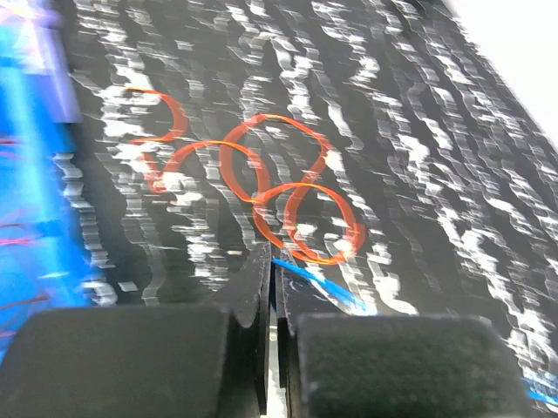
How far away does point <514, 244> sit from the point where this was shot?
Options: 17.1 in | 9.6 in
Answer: 17.1 in
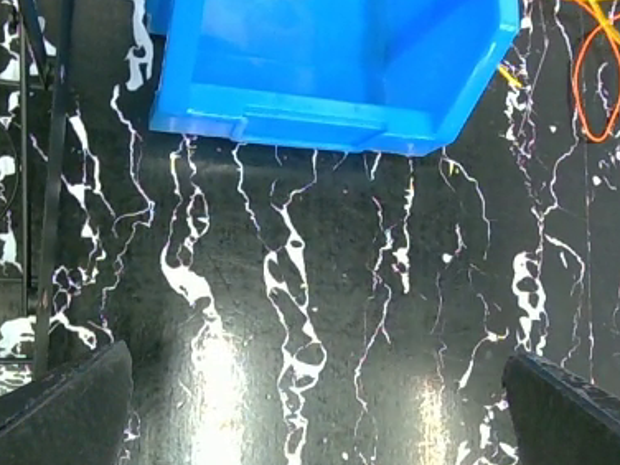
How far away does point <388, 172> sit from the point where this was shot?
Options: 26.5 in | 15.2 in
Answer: 15.2 in
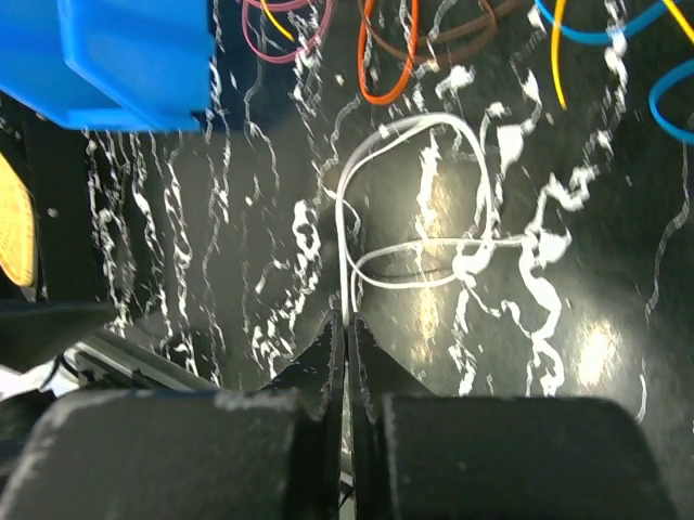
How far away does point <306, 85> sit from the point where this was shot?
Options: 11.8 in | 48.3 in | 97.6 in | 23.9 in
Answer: 11.8 in
